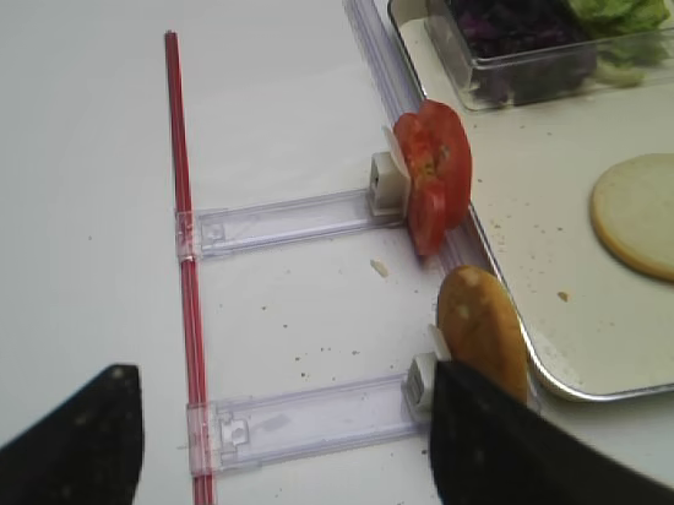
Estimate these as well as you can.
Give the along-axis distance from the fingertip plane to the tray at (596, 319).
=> 21.3 centimetres.
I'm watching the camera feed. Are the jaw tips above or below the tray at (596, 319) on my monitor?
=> Below.
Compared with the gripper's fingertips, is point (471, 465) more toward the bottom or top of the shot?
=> Bottom.
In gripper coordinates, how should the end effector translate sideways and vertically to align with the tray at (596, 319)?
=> Right 18.4 centimetres / down 8.8 centimetres.
